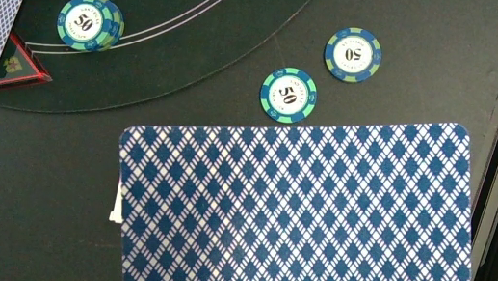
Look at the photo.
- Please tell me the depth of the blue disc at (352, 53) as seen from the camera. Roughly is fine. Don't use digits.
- twenty-seven centimetres
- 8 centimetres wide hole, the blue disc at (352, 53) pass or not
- yep
